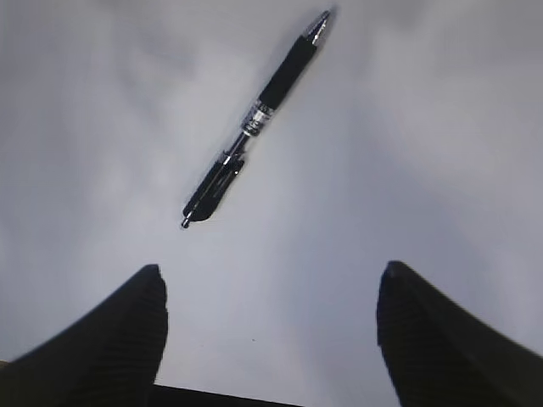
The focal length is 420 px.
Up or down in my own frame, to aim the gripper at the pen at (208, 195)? Shift down.
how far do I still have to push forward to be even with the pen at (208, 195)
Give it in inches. Approx. 4.7 in.
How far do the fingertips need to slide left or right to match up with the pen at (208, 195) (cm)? Roughly 3.3 cm left.
